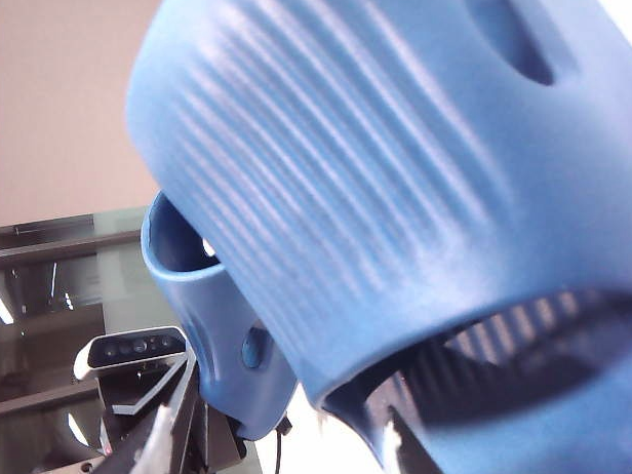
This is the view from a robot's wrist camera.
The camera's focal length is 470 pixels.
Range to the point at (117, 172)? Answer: 71.0cm
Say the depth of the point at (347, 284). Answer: 10.2cm
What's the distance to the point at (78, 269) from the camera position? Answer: 335.2cm
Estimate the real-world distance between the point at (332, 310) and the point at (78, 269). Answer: 366.5cm
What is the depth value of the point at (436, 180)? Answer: 8.8cm
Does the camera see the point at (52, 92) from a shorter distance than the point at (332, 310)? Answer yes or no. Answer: No
